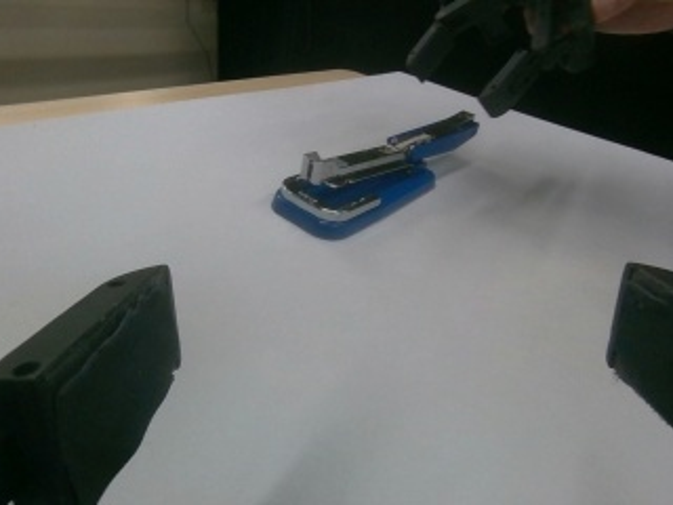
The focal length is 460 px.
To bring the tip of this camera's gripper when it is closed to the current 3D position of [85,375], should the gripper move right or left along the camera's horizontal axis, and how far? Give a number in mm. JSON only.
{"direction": "left", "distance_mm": 47}

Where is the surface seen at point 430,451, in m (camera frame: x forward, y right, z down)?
(0.168, 0.035, 0.074)

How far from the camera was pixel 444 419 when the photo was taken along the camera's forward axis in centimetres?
18.0

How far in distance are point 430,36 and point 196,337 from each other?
11.22 inches

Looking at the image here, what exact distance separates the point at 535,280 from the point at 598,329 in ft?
0.145

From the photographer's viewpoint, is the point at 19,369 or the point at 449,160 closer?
the point at 19,369

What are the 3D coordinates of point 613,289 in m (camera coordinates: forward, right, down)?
(0.278, 0.172, 0.023)

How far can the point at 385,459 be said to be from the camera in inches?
6.40

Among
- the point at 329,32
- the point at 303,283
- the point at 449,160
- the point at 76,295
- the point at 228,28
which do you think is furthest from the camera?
the point at 228,28

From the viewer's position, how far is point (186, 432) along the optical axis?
6.33 inches

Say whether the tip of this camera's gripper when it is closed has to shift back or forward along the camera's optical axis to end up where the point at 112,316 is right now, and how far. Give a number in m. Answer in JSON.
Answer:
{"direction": "back", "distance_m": 0.041}

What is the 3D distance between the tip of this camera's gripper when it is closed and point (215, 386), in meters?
0.098

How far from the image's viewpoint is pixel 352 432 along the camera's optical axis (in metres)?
0.170

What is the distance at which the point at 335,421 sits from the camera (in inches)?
6.80

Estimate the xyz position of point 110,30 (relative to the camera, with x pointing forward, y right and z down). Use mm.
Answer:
(1558, -769, -755)

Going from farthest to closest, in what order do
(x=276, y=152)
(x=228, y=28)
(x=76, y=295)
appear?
1. (x=228, y=28)
2. (x=276, y=152)
3. (x=76, y=295)

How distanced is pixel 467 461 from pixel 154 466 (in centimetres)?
10.9

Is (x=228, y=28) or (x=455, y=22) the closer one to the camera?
(x=455, y=22)

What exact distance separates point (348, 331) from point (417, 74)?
243mm

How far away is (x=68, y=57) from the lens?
59.74 inches

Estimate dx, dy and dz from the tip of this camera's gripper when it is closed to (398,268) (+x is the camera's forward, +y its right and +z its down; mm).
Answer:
(148, 24, 2)

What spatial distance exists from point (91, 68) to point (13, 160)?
1544mm

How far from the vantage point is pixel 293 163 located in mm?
358

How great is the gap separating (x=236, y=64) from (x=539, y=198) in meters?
1.617

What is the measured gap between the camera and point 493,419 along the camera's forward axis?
18.4 centimetres

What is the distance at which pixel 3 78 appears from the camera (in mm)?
1428
